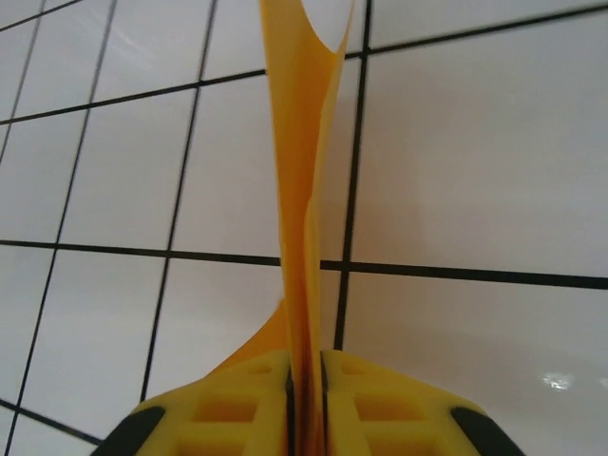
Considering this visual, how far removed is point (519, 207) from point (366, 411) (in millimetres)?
100

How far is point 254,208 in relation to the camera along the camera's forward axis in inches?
7.19

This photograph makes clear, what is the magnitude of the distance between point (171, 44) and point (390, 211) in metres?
0.184

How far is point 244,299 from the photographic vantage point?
174 millimetres

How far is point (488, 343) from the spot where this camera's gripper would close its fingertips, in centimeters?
7.2

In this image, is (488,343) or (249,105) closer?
(488,343)

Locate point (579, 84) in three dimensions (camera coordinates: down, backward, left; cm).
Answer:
(-5.2, -13.3, -9.9)

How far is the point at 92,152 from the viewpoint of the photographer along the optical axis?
0.819 feet

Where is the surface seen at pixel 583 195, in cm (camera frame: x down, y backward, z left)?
(-1.2, -12.5, -9.5)

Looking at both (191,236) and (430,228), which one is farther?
(191,236)

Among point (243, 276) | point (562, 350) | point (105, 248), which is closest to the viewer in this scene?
point (562, 350)

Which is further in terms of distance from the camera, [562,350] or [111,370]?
[111,370]

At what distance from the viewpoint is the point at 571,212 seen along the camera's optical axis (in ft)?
0.413

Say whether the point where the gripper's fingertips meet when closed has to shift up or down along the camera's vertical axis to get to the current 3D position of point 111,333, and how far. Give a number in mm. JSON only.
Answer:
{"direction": "down", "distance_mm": 23}

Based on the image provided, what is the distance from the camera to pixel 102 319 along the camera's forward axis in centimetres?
21.1

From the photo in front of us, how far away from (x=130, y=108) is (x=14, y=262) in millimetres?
138

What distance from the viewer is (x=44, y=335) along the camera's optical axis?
9.07 inches

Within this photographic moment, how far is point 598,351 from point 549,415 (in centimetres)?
2.5

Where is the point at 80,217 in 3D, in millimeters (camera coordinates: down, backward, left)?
(-8, -240, 143)

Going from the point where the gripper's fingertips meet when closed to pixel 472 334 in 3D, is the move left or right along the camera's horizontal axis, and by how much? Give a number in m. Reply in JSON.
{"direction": "right", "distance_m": 0.058}

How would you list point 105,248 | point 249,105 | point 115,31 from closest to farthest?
point 249,105 → point 105,248 → point 115,31

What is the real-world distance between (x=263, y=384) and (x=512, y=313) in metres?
0.097

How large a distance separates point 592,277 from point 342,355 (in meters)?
0.092

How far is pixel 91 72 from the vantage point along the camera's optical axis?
27.2cm

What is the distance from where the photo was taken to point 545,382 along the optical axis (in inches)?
4.68

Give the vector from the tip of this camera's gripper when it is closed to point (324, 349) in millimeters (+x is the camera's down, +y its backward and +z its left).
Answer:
(14, -59, -8)

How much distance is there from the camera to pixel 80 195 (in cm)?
24.6
